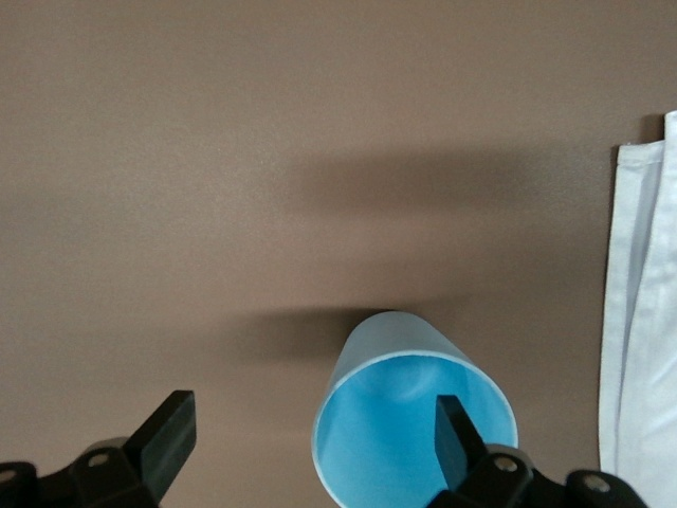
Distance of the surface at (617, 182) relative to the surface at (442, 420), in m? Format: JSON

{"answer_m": 0.163}

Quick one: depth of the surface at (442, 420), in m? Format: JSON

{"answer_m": 0.138}

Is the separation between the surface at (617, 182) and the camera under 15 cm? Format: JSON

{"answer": false}

